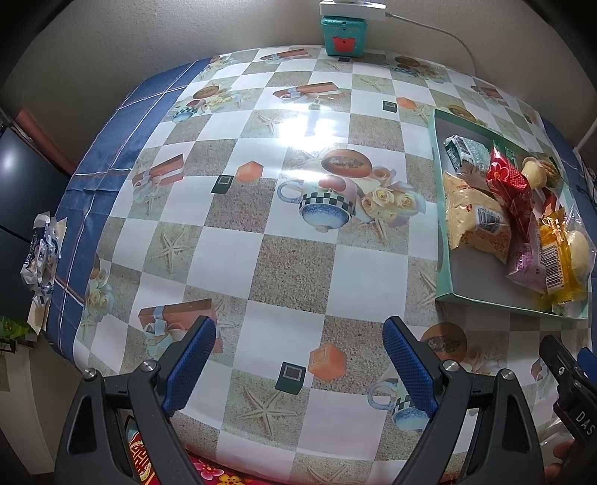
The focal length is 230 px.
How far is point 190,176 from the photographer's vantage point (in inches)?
9.41

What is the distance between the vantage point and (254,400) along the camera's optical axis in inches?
6.22

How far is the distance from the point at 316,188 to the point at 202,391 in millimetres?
216

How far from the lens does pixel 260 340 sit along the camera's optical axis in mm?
175

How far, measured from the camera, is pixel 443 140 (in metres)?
0.21

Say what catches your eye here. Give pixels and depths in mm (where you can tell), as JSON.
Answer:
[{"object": "shallow teal tray", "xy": [443, 276], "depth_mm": 155}, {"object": "red packet", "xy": [503, 177]}, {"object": "teal box", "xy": [343, 36]}]

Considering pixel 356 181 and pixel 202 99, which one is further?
pixel 202 99

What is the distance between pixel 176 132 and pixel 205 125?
0.05m

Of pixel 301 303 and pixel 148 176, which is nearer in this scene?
pixel 301 303

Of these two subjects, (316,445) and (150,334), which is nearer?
(316,445)

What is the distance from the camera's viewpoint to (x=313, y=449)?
13.8cm

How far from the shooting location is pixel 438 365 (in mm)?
67

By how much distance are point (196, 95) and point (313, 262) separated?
14.40 inches

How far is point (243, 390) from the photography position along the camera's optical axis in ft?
0.53

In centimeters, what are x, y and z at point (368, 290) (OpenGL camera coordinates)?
(5.8, -2.8, -18.0)

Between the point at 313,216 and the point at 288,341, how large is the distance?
11.1 centimetres

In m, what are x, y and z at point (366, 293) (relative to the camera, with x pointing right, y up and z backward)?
(0.056, -0.030, -0.180)

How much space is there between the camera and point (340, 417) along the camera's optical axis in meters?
0.15
